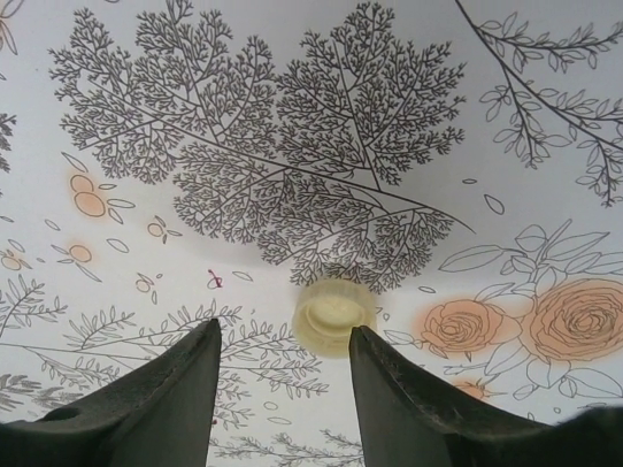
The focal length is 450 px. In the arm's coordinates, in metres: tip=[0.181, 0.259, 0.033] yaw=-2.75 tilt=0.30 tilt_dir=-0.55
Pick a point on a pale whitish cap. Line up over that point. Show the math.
Pale whitish cap: pixel (331, 305)
Where the gripper would land: (296, 288)
Error right in the picture ≈ 0.014 m
Error up in the picture ≈ -0.003 m
Picture right, in the arm's axes = (cos(yaw), sin(yaw)) = (cos(-2.75), sin(-2.75)) = (-0.924, -0.382)
Picture up, in the arm's axes = (-sin(yaw), cos(yaw)) = (0.382, -0.924)
Move = error right * picture right + error up * picture up = 0.014 * (-0.924, -0.382) + (-0.003) * (0.382, -0.924) = (-0.014, -0.003) m
Target = tip + move = (0.181, 0.259) + (-0.014, -0.003) = (0.167, 0.256) m
Length of the move = sqrt((-0.014)^2 + (-0.003)^2) = 0.014 m
Lined up before moving (within 0.02 m)? 0.014 < 0.02, so yes
